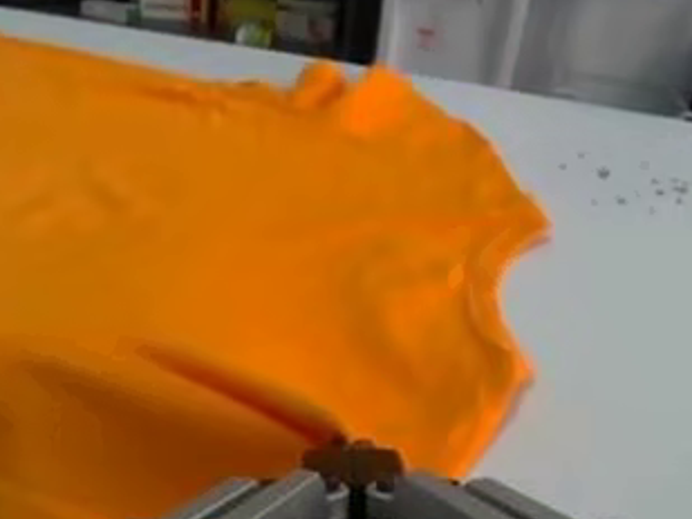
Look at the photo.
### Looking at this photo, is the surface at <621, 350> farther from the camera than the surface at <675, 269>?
no

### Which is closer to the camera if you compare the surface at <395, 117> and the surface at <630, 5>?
surface at <395, 117>

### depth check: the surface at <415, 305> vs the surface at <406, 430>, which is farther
surface at <415, 305>

